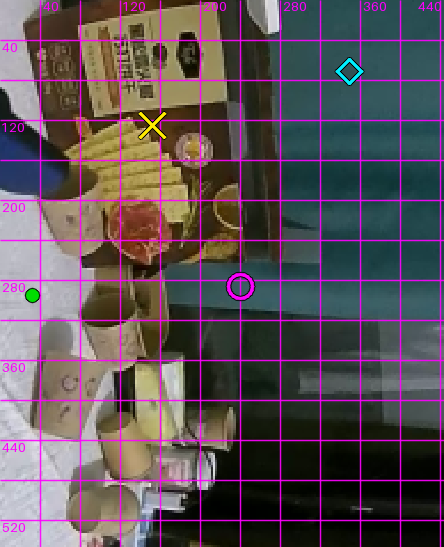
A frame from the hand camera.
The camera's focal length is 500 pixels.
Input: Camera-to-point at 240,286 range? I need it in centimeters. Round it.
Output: Around 73cm.
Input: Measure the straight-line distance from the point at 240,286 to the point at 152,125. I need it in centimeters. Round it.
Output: Around 28cm.
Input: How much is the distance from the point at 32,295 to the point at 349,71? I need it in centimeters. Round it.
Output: Around 46cm.
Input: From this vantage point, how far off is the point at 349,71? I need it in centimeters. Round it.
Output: Around 57cm.
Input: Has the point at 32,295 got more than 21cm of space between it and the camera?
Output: Yes.
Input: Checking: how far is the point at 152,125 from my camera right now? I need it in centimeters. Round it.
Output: Around 54cm.
